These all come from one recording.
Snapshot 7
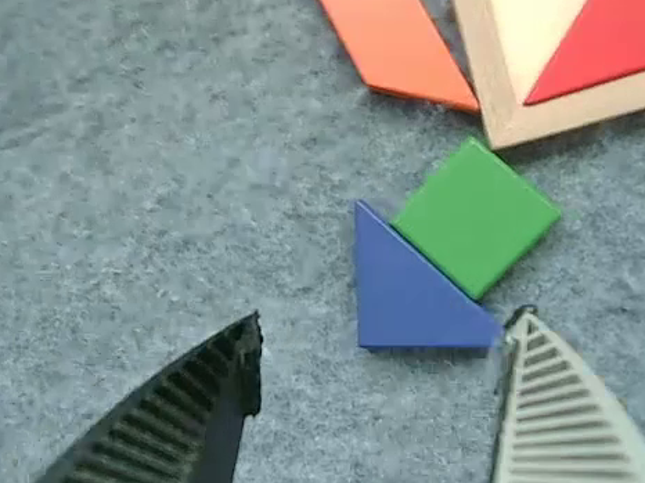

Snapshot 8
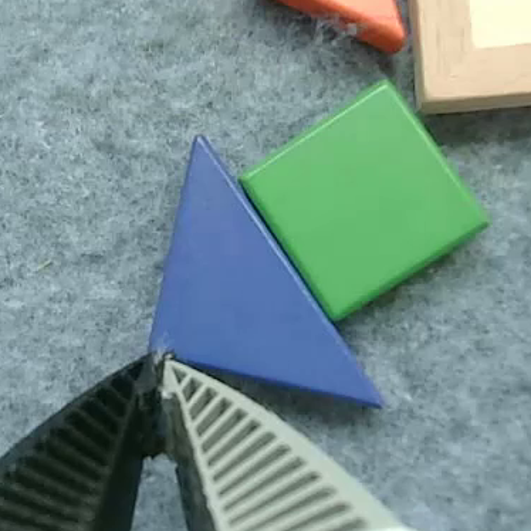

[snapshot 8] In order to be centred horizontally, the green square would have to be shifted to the left.
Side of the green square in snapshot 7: right.
